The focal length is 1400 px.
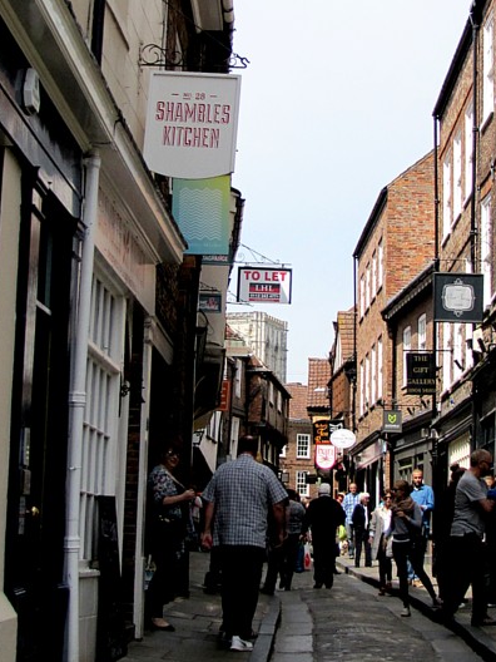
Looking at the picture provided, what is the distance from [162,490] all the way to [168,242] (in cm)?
240

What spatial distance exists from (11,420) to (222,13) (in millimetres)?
11527

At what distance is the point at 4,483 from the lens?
7514mm

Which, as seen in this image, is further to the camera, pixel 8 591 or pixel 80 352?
pixel 80 352

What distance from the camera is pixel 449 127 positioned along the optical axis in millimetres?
29067

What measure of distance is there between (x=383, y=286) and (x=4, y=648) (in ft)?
114

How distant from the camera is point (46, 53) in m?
8.17

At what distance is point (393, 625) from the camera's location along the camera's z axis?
1469 cm

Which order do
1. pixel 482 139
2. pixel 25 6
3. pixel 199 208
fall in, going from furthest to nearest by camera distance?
1. pixel 482 139
2. pixel 199 208
3. pixel 25 6

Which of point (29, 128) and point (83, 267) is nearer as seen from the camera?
point (29, 128)

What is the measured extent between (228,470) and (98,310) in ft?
5.61

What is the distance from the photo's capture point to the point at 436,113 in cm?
3102

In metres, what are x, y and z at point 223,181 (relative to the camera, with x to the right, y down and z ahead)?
(-0.26, -1.56, 14.56)

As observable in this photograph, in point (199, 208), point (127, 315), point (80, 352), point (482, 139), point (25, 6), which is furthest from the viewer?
point (482, 139)

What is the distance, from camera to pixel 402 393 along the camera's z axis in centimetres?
3710

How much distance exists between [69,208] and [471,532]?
20.0 feet

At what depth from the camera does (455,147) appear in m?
27.9

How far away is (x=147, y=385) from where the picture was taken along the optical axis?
43.4 ft

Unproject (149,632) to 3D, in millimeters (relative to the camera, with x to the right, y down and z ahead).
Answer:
(-846, 2608, 12362)

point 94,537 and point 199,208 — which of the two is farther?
point 199,208

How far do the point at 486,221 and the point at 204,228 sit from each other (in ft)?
31.5

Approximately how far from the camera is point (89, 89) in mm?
8981

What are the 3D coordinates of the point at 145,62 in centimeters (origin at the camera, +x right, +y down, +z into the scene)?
(-90, -237, 1227)
